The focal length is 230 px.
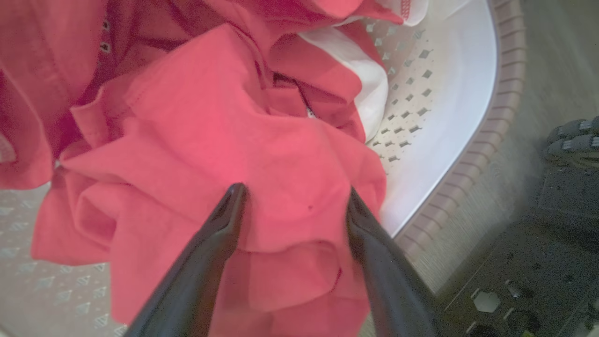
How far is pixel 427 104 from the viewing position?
151mm

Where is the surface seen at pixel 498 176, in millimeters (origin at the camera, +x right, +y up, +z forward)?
(287, -22, 314)

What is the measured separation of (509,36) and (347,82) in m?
0.085

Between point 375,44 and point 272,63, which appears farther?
point 375,44

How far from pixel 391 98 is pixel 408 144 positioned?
5.4 cm

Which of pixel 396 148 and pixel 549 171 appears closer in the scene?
pixel 396 148

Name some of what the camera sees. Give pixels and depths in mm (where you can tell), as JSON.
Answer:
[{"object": "clothing", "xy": [210, 140]}, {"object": "perforated basket wall", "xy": [429, 113], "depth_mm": 147}]

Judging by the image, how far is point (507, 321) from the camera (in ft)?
0.653

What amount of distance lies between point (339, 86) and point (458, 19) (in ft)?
0.247

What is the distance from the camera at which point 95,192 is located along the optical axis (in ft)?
0.322

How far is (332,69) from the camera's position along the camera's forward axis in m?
0.143

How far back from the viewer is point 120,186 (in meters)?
0.099

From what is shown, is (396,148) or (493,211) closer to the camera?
(396,148)

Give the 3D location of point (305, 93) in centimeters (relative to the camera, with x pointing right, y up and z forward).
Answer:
(0.6, 4.6, 15.7)

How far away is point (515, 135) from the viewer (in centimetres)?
31.5

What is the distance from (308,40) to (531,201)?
0.414m

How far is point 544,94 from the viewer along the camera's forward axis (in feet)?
1.048

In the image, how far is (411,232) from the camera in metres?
0.106
